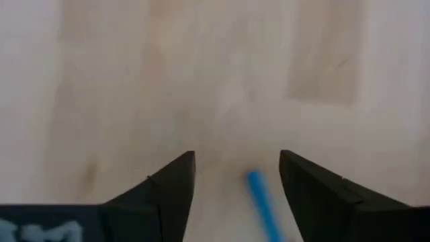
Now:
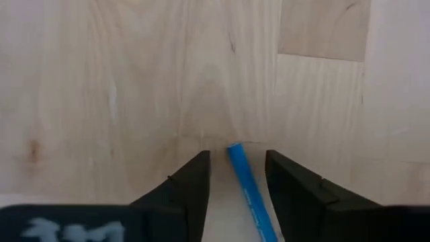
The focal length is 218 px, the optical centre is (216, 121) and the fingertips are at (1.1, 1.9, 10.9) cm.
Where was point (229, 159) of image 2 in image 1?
[247, 184]
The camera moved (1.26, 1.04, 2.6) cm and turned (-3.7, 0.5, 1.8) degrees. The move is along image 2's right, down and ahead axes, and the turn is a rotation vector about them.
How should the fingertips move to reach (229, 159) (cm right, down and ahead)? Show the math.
Same point in image 1: (247, 184)
Lens distortion: small
Corrected for the turn = (247, 184) rotated by (3.7, -0.5, -1.8) degrees = (246, 168)
Shift in x = 246 - 229 = 17 px
Pixels from centre = 246 - 216 = 30 px
Depth = (focal length * move right - pixels from centre * move ahead) / shift = (218 * 1.26 - 30 * 2.6) / 17 = (274.68 - 78) / 17 = 196.68 / 17 = 11.6 cm
Right of the camera = (x - centre x) * depth / focal length = (229 - 216) * 11.6 / 218 = 0.7 cm
Down from the camera = (y - centre y) * depth / focal length = (159 - 121) * 11.6 / 218 = 2.0 cm
Offset = (right, down, depth) - fingertips = (0.7, 2.0, 11.6) - (1.1, 1.9, 10.9) = (-0.4, 0.1, 0.7) cm
If I closed now, would that point be between the fingertips? maybe
